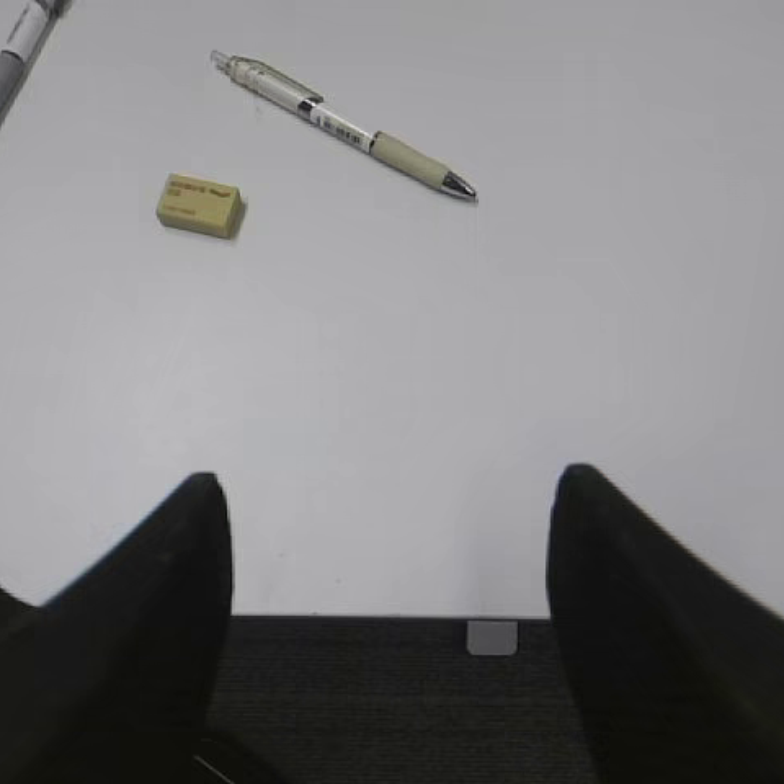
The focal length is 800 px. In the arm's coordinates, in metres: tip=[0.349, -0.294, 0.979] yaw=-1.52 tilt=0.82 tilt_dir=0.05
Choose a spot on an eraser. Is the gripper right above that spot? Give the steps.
Eraser: pixel (195, 204)
Where the gripper would land: (387, 629)
Offset right in the picture ~ -0.083 m
Offset up in the picture ~ 0.177 m
Picture right, in the arm's axes = (cos(yaw), sin(yaw)) = (cos(-1.52), sin(-1.52)) = (0.051, -0.999)
Picture up, in the arm's axes = (-sin(yaw), cos(yaw)) = (0.999, 0.051)
Move = offset right * picture right + offset up * picture up = -0.083 * (0.051, -0.999) + 0.177 * (0.999, 0.051) = (0.173, 0.092) m
New position = tip + move = (0.349, -0.294) + (0.173, 0.092) = (0.522, -0.202) m
Length of the move = sqrt(0.173**2 + 0.092**2) = 0.196 m
Lined up (within 0.02 m)? 0.196 >= 0.02, so no
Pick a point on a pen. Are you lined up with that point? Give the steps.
Pen: pixel (253, 74)
Where the gripper would land: (387, 629)
Offset right in the picture ~ -0.061 m
Offset up in the picture ~ 0.251 m
Picture right, in the arm's axes = (cos(yaw), sin(yaw)) = (cos(-1.52), sin(-1.52)) = (0.051, -0.999)
Picture up, in the arm's axes = (-sin(yaw), cos(yaw)) = (0.999, 0.051)
Move = offset right * picture right + offset up * picture up = -0.061 * (0.051, -0.999) + 0.251 * (0.999, 0.051) = (0.248, 0.074) m
New position = tip + move = (0.349, -0.294) + (0.248, 0.074) = (0.597, -0.220) m
Length of the move = sqrt(0.248**2 + 0.074**2) = 0.259 m
Lined up (within 0.02 m)? 0.259 >= 0.02, so no
